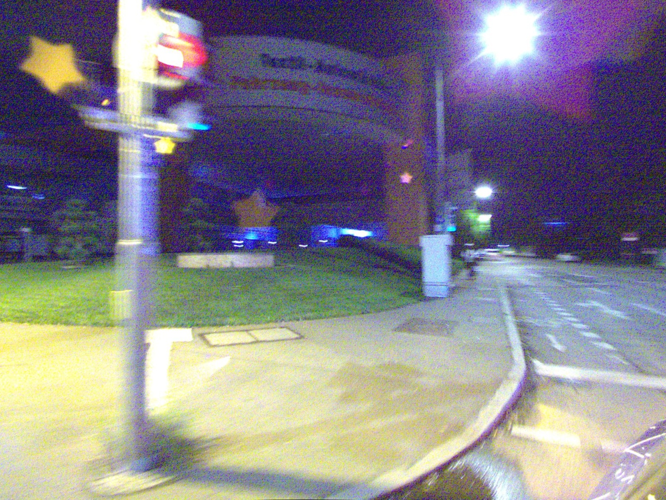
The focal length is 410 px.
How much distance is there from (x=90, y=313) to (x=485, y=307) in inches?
353

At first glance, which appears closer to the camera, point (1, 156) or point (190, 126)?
point (190, 126)

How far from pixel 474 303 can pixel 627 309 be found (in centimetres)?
383

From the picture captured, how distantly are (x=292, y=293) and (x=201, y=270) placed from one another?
9.24 feet

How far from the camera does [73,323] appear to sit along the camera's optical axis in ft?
22.7

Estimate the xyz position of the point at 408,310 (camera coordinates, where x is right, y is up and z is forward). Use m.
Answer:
(1.70, -1.32, 9.54)

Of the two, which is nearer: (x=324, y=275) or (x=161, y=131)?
(x=161, y=131)

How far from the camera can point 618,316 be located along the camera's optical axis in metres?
9.89

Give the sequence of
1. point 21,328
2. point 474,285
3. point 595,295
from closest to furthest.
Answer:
point 21,328, point 595,295, point 474,285

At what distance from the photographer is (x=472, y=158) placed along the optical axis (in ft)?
59.0

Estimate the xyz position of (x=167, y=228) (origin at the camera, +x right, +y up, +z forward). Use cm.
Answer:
(-1973, 244, 4790)

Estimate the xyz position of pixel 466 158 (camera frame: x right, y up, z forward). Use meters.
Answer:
(5.75, 3.81, 18.20)

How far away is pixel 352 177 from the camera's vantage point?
5540 cm

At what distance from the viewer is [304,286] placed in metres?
10.4

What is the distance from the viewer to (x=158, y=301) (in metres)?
8.31

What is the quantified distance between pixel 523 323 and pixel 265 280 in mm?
5898

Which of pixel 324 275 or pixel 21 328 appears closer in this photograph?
pixel 21 328

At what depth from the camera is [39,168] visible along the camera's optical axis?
4487 cm

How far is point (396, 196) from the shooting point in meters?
38.5

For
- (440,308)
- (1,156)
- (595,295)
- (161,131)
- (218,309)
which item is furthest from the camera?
(1,156)

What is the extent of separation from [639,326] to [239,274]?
8.80 m

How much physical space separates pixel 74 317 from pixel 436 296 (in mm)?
9603

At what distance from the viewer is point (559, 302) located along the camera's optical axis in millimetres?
12702
